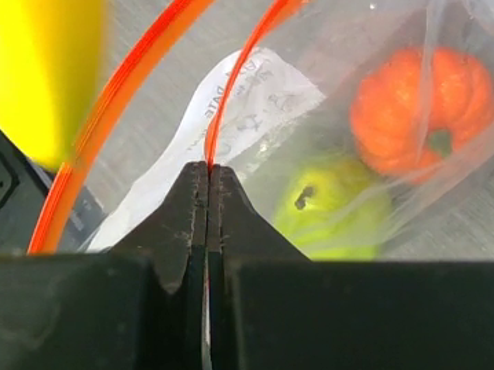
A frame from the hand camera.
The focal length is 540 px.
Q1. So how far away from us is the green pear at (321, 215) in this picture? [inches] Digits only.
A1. 13.6

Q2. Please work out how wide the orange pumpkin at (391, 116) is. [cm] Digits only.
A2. 8.8

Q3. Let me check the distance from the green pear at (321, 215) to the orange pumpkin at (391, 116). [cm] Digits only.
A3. 7.7

